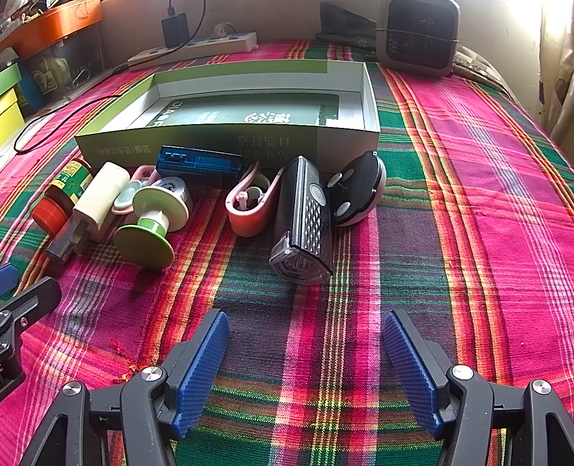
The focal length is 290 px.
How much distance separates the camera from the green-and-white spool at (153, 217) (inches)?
5.4 inches.
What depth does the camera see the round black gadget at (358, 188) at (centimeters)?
14.5 centimeters.
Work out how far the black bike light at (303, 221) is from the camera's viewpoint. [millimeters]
126 millimeters.
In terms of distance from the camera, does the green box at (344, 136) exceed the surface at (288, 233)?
Yes.
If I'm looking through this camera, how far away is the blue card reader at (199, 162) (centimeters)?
16.4 centimeters.
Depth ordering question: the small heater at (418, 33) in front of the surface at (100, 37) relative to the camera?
Yes.
